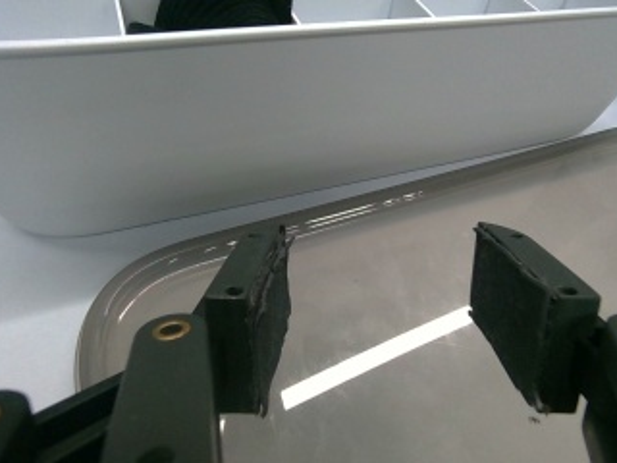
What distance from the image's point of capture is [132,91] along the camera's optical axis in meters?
0.113

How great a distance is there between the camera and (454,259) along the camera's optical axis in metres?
0.165

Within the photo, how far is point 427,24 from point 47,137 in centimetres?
11.4

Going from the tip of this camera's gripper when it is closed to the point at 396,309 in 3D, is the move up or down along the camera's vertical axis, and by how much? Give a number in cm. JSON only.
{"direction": "down", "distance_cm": 2.1}

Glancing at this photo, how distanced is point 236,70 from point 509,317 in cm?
9.4

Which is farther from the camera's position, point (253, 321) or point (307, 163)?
point (307, 163)

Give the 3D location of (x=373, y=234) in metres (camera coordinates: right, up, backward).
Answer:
(0.027, -0.001, -0.169)

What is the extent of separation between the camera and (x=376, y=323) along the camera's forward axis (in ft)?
0.477

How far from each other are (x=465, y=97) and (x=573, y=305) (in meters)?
0.117

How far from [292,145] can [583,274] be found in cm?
13.1

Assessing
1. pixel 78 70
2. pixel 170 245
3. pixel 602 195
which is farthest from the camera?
pixel 602 195

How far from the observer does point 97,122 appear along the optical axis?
0.118 m

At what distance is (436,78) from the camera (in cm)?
14.7

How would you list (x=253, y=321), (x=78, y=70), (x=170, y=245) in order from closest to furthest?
(x=253, y=321)
(x=78, y=70)
(x=170, y=245)

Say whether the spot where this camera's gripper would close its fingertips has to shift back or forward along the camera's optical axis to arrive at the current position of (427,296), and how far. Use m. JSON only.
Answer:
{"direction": "forward", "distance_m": 0.041}

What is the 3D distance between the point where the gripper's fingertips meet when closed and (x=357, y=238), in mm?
55

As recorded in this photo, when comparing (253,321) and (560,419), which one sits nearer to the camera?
(253,321)

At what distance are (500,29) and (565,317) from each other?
0.366ft

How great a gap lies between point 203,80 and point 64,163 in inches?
1.88

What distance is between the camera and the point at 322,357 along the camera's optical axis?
0.448 ft

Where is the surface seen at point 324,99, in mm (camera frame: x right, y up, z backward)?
(6, 43, -138)

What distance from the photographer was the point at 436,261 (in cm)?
16.4

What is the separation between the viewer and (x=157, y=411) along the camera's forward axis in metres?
0.050

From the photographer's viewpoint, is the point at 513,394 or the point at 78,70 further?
the point at 513,394

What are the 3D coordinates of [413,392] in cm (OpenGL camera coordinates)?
(3.4, -5.2, -13.2)

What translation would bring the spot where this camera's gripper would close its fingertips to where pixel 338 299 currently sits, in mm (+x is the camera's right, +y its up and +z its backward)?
(-7, -17, -37)

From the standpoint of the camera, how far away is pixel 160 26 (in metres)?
0.164
